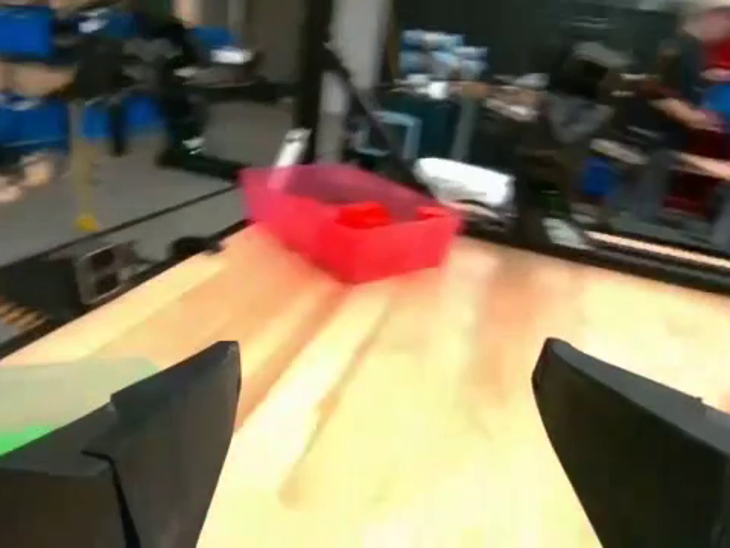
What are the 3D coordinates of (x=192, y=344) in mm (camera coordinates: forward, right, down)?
(405, -145, 59)

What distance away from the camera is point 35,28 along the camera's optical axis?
297.4 centimetres

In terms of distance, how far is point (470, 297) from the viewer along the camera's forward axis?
1.863 ft

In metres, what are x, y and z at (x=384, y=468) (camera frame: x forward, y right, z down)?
(0.314, 0.012, 0.124)

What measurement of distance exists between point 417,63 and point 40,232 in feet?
7.344

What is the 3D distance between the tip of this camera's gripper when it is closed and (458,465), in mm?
248

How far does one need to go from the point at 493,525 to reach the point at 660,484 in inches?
9.70

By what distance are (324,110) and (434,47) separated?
2.323m

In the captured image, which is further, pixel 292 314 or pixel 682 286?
pixel 682 286

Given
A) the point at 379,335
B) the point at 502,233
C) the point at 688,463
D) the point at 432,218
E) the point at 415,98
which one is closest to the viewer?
the point at 688,463

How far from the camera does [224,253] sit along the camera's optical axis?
583 millimetres

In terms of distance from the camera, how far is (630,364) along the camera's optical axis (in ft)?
1.575

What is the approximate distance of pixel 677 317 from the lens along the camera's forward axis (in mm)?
601

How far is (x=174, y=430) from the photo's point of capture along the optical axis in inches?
2.82

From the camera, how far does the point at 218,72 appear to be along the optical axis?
2.814 ft

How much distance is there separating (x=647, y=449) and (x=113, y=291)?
46.0 centimetres

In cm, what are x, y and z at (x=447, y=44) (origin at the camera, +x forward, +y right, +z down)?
(279.0, 46.3, -129.0)

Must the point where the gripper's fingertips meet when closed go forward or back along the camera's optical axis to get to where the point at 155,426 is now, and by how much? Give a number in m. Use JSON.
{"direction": "back", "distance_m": 0.043}

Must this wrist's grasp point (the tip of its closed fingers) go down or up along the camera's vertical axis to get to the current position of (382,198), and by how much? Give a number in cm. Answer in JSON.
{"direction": "up", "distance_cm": 12.9}

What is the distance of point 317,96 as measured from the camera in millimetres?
740

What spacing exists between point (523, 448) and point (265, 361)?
206 mm

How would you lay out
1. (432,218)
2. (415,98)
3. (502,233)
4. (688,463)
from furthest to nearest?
(415,98) > (502,233) > (432,218) > (688,463)

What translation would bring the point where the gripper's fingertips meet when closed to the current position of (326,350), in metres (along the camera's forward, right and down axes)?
(0.317, -0.039, 0.048)

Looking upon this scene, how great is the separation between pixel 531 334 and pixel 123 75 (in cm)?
66.8

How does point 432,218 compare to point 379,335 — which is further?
point 432,218

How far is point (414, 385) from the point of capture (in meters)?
0.399
